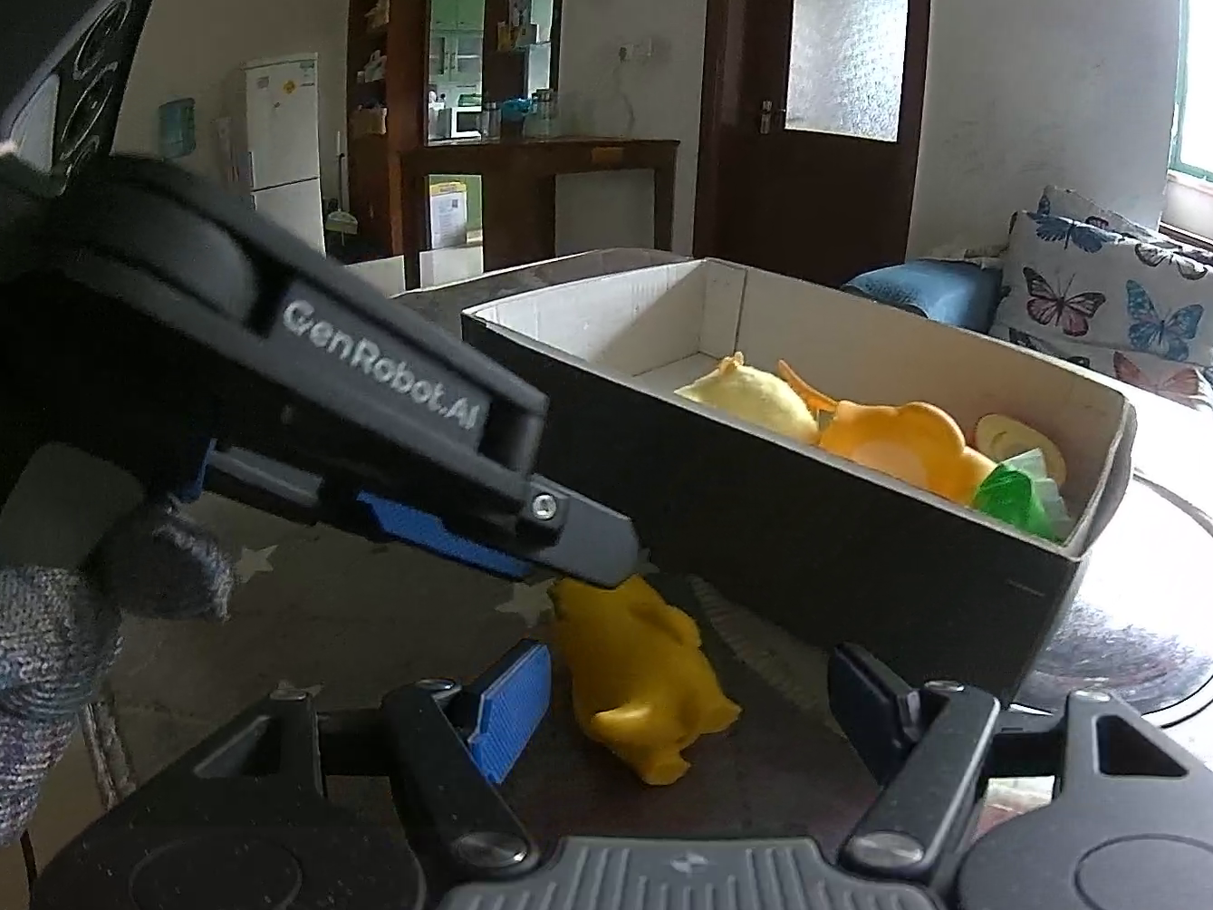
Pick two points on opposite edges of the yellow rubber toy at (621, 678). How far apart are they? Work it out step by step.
Physical span: about 4.0 cm
Edge pixels: (572, 704), (701, 637)
Apparent span = sqrt((701 - 572)^2 + (704 - 637)^2) = 145 px
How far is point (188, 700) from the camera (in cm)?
17.3
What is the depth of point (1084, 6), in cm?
128.9
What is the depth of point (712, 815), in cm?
16.5
